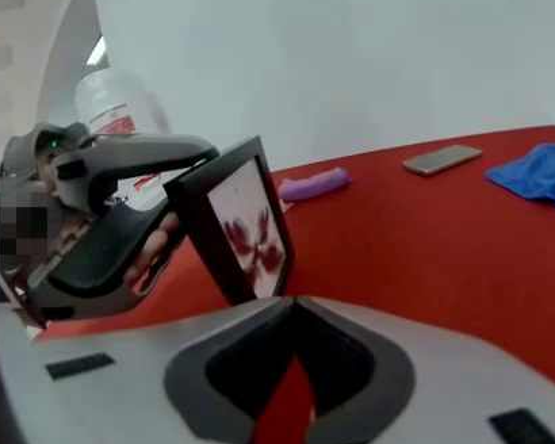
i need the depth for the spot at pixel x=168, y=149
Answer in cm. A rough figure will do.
Looks like 12 cm.
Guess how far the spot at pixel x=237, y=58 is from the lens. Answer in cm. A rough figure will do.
51 cm, roughly.
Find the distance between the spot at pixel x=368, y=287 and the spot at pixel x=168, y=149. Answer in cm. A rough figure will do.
Best guess: 21 cm.
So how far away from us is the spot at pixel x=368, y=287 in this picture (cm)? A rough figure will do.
I'd estimate 19 cm.
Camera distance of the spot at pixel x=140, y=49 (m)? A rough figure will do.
Looks like 0.60 m.
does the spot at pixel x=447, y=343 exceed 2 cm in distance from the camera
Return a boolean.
True
